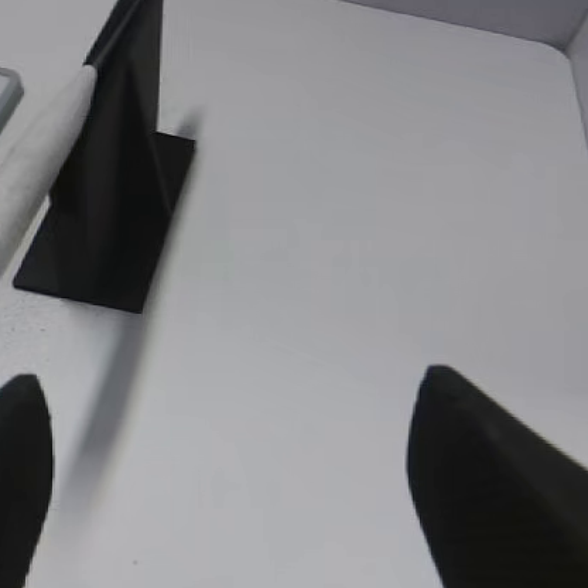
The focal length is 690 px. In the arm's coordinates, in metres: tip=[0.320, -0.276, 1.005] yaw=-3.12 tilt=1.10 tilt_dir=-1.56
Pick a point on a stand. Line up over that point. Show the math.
Stand: at (116, 181)
Spot straight below the gripper: below the image
Error right in the image ≈ -0.058 m
Error up in the image ≈ 0.237 m
Image right, in the arm's axes = (cos(yaw), sin(yaw)) = (cos(-3.12), sin(-3.12)) = (-1.000, -0.022)
Image up, in the arm's axes = (-sin(yaw), cos(yaw)) = (0.022, -1.000)
Move = error right × image right + error up × image up = -0.058 × (-1.000, -0.022) + 0.237 × (0.022, -1.000) = (0.063, -0.236) m
Target = tip + move = (0.320, -0.276) + (0.063, -0.236) = (0.383, -0.512) m
Length of the move = √(0.063² + (-0.236)²) = 0.244 m
Lined up before the move (within 0.02 m)? 0.244 ≥ 0.02, so no
